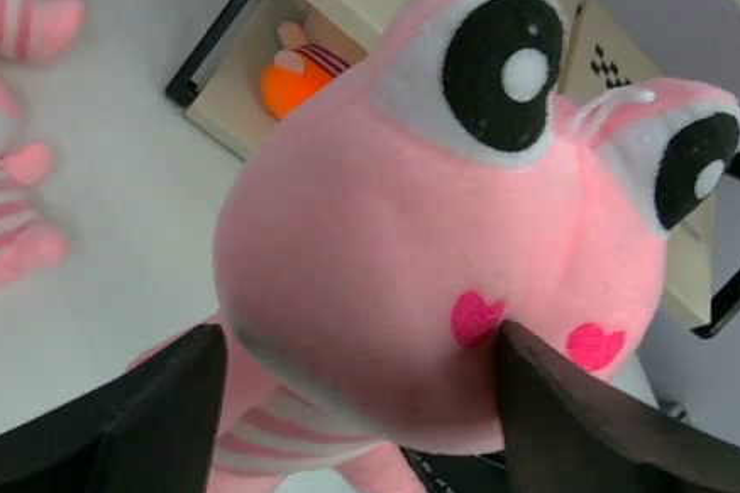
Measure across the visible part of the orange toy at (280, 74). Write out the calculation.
True span: about 6.8 cm
Edge pixels: (261, 91), (317, 44)
Span in the image = sqrt((317 - 261)^2 + (91 - 44)^2) = 73 px
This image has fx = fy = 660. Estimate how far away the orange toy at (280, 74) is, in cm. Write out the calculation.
Distance = focal length * true span / span in the image = 660 * 6.8 / 73 = 61.5 cm
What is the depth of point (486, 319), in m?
0.134
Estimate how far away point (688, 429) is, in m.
0.086
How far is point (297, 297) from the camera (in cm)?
13.2
